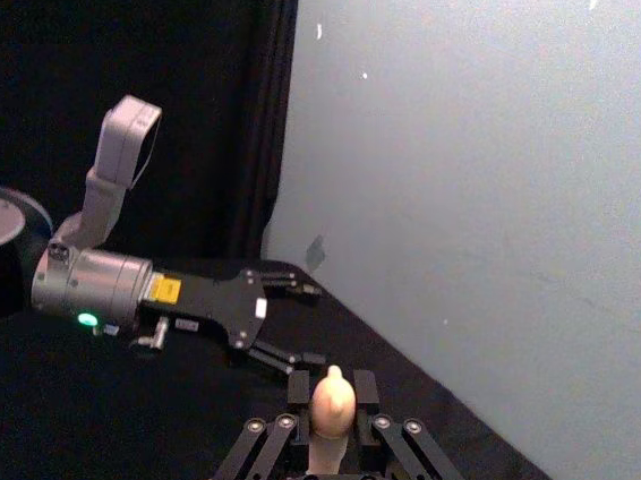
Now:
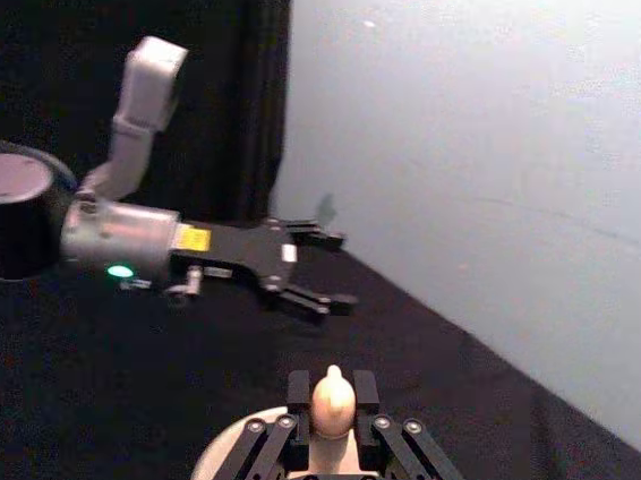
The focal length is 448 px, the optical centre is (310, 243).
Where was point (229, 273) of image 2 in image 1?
[197, 326]
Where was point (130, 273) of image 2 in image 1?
[98, 322]
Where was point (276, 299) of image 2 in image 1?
[244, 356]
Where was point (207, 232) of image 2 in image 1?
[179, 283]
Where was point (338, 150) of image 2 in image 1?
[330, 195]
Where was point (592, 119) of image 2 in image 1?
[575, 185]
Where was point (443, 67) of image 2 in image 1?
[433, 123]
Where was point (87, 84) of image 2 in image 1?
[88, 119]
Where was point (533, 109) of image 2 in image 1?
[519, 171]
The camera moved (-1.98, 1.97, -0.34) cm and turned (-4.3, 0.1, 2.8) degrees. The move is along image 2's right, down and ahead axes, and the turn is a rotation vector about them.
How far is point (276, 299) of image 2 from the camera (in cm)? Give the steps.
Same point in image 1: (244, 356)
Lens distortion: small
With the camera's turn undone = (244, 356) rotated by (4.3, -0.1, -2.8) degrees = (249, 324)
Shift in x = 249 − 276 = -27 px
Pixels from centre = 249 − 310 = -61 px
Depth = (focal length × move right − pixels from centre × move ahead) ÷ shift = (448 × (-1.98) − (-61) × (-0.34)) ÷ (-27) = (-887.04 − 20.74) ÷ (-27) = -907.78 ÷ (-27) = 33.6 cm
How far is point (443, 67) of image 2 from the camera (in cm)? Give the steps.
Same point in image 1: (433, 123)
Lens distortion: small
With the camera's turn undone = (433, 123) rotated by (4.3, -0.1, -2.8) degrees = (428, 80)
Shift in x = 428 − 443 = -15 px
Pixels from centre = 428 − 310 = 118 px
Depth = (focal length × move right − pixels from centre × move ahead) ÷ shift = (448 × (-1.98) − 118 × (-0.34)) ÷ (-15) = (-887.04 − (-40.12)) ÷ (-15) = -846.92 ÷ (-15) = 56.5 cm
